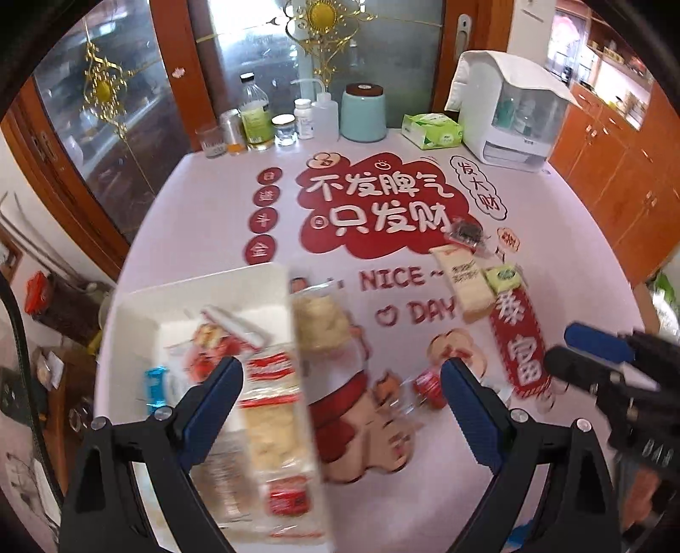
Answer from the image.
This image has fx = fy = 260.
The white appliance seen at (x=510, y=106) lies at a distance from the green tissue box seen at (x=431, y=129) of about 21.1 cm.
Of the white tray seen at (x=204, y=289) and the green tissue box seen at (x=431, y=129), the camera is farther from the green tissue box.
Between the teal canister seen at (x=363, y=112) and the small red packet seen at (x=429, y=385), the one that comes first in depth is the small red packet.
Of the white appliance seen at (x=510, y=106) and point (x=541, y=311), the shallower in depth is point (x=541, y=311).
